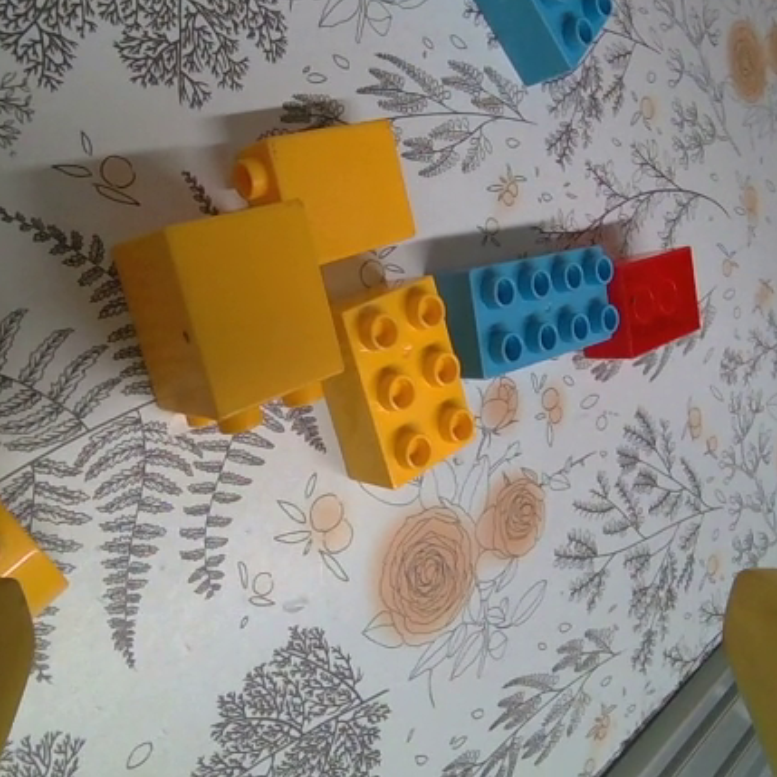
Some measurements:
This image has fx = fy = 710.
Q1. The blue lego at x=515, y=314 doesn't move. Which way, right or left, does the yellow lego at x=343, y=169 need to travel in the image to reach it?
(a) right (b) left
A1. (a) right

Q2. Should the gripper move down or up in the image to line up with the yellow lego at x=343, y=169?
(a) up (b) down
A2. (a) up

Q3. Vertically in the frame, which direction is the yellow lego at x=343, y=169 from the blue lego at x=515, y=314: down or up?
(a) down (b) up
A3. (b) up

